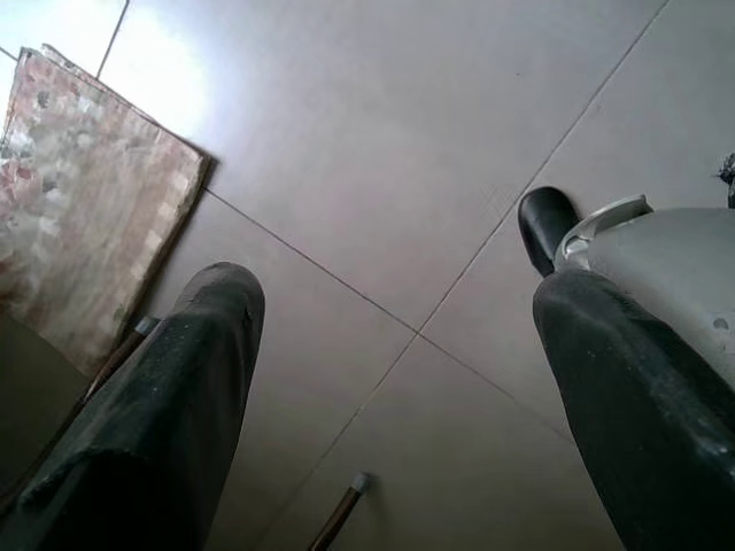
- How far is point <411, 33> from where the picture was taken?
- about 0.569m
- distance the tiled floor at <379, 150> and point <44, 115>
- about 0.492m
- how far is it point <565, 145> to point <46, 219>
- about 0.755m
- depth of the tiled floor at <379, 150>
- about 0.610m
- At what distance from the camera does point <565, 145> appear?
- about 0.576m
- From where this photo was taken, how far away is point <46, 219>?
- about 0.708m
